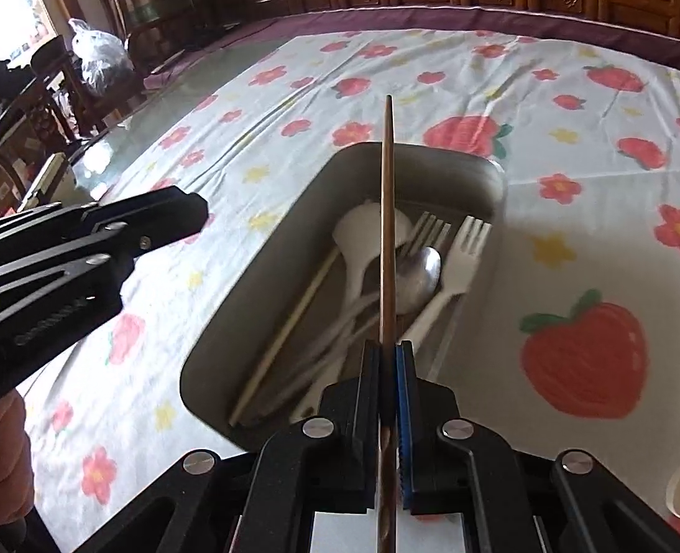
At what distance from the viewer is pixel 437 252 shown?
228 mm

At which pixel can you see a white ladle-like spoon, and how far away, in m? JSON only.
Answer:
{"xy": [371, 229], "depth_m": 0.247}

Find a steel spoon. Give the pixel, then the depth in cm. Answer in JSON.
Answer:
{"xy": [421, 275], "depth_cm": 21.8}

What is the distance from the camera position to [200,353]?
0.19 m

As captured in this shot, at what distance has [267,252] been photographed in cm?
22.3

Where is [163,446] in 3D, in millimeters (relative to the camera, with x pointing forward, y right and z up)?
(217, -119, -112)

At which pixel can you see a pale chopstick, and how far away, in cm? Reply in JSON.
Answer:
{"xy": [284, 334], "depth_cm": 23.7}

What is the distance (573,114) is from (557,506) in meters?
0.37

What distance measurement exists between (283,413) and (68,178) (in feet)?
1.90

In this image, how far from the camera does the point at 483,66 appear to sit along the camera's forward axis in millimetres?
399

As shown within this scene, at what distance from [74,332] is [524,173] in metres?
0.30

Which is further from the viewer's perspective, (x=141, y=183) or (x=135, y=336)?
(x=141, y=183)

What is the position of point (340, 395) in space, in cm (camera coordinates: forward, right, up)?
(9.8, 0.0, -3.1)

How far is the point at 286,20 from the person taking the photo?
122.7cm

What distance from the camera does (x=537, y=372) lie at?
18.2 cm

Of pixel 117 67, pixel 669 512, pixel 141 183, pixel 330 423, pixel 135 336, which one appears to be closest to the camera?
pixel 330 423

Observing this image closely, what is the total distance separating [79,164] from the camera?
2.001 feet

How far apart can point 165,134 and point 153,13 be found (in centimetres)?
137.5

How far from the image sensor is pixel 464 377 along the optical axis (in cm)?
19.4

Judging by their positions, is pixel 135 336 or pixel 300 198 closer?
pixel 300 198
